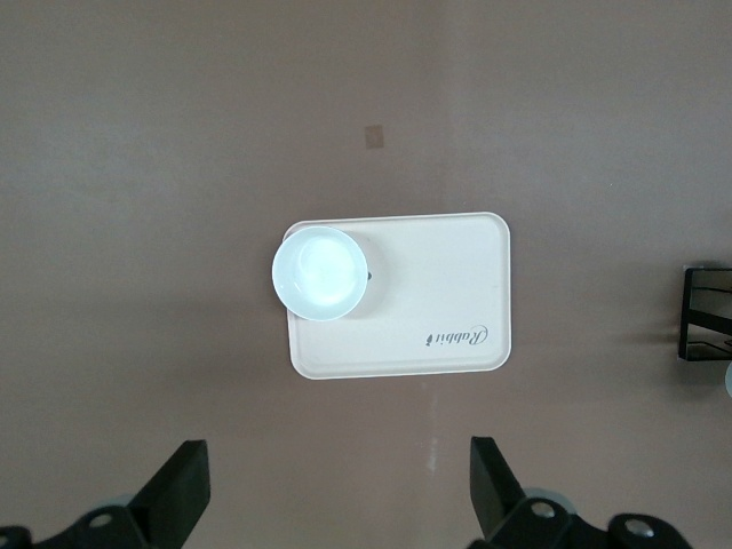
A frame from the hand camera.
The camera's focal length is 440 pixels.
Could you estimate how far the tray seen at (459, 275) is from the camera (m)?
approximately 0.608 meters
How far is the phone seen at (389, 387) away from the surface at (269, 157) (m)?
no phone visible
